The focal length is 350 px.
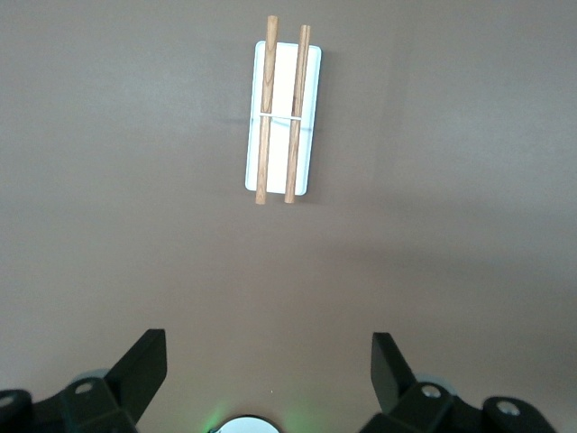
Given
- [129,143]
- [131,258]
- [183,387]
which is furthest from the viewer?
[183,387]

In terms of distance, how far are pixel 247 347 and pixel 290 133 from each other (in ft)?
1.375

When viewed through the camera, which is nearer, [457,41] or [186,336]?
[457,41]

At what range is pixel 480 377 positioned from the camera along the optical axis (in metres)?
0.672

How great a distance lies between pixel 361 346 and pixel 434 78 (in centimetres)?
49.4

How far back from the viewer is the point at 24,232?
2.105ft

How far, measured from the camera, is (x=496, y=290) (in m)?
0.634

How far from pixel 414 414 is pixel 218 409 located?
0.717m

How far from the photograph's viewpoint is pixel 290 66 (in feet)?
1.855

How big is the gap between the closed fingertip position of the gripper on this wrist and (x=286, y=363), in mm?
560

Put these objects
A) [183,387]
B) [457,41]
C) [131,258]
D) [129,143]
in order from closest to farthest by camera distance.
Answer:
[457,41] < [129,143] < [131,258] < [183,387]

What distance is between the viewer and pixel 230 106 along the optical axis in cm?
58.6

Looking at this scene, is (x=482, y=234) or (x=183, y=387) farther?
(x=183, y=387)

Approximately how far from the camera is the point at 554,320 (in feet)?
2.108

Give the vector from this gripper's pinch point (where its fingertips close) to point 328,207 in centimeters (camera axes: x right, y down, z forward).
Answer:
(7.6, -8.4, 45.1)

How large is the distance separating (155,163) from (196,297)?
0.255 metres

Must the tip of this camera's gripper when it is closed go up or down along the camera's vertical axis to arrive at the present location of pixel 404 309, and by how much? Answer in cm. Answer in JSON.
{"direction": "down", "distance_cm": 10.4}

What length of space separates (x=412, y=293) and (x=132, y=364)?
0.597 m

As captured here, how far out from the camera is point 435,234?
0.618m

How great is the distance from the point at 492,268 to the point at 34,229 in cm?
84.1

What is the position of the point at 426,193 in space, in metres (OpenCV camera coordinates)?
(0.235, -0.047, 0.604)

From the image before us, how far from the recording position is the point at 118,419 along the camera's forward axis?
8.6 centimetres

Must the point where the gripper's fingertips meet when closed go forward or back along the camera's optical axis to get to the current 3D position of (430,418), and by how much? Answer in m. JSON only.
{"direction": "back", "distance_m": 0.070}

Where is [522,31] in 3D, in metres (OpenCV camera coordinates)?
(0.365, -0.298, 0.547)

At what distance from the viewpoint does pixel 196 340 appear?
67.6cm

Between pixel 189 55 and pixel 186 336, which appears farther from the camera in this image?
pixel 186 336

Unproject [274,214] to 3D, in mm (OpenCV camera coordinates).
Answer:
(-30, -11, 621)
